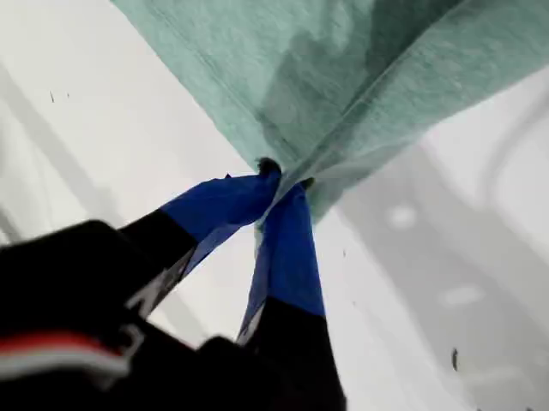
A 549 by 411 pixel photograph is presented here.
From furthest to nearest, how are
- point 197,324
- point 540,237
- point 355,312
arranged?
point 197,324 > point 355,312 > point 540,237

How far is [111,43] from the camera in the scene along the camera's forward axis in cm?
24.0

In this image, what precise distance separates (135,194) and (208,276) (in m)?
0.074

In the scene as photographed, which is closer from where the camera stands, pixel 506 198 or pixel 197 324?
pixel 506 198

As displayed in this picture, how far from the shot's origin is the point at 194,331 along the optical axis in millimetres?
314

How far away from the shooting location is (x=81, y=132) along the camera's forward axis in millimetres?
289

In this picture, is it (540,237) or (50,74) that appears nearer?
(540,237)

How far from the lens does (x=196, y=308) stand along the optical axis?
0.301 metres

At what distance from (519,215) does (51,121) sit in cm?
29.7

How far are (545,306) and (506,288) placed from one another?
1.5 centimetres

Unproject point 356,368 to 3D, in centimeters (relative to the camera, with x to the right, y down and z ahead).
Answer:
(4.7, 9.2, 23.7)

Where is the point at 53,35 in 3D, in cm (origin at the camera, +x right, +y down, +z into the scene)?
(-13.6, -10.7, 26.5)

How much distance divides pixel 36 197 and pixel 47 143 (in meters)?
0.067

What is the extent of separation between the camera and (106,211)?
31.4 cm

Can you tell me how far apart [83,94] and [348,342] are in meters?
0.223

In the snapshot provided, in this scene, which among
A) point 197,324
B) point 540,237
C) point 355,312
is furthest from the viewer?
point 197,324

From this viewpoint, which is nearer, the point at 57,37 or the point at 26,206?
the point at 57,37

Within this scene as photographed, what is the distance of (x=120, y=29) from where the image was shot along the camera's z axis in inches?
9.15

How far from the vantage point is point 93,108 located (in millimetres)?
272

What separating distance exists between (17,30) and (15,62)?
0.026 metres

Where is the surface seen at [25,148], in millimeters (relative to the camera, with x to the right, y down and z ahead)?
(-196, -46, 337)

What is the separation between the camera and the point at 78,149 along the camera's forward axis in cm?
29.9

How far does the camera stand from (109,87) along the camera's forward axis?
256 millimetres
